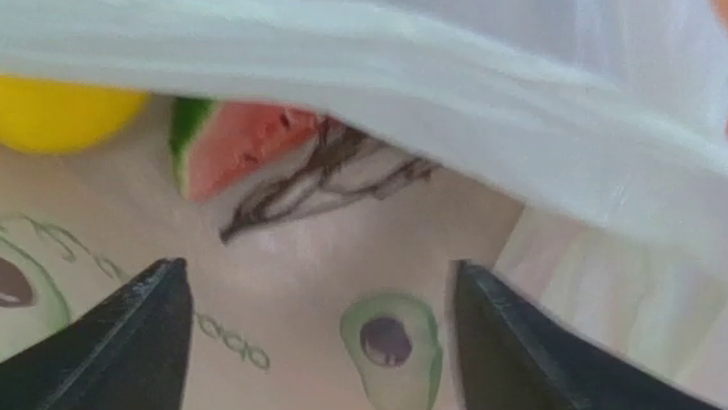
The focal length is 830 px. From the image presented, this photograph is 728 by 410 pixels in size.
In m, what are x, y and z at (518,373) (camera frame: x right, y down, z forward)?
(0.018, 0.020, 0.100)

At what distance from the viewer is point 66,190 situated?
298mm

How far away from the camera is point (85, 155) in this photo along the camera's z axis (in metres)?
0.300

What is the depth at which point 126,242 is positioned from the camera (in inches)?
12.05

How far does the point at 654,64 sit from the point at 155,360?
1.036 feet

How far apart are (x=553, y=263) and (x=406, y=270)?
6.1 centimetres

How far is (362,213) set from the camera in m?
0.341

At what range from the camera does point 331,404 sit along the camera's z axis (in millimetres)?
338

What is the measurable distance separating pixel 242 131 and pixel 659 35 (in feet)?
0.669

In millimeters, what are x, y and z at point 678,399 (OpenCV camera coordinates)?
(33, 20, 88)

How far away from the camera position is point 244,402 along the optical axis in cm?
32.4

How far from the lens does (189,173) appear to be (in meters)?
0.305

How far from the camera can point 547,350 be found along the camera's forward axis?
100 millimetres

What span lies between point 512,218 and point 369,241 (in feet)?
0.224

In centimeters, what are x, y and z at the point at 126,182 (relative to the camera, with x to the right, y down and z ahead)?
(-8.9, -0.8, 30.6)

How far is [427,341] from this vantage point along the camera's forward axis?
353mm

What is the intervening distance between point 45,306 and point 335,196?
0.390ft
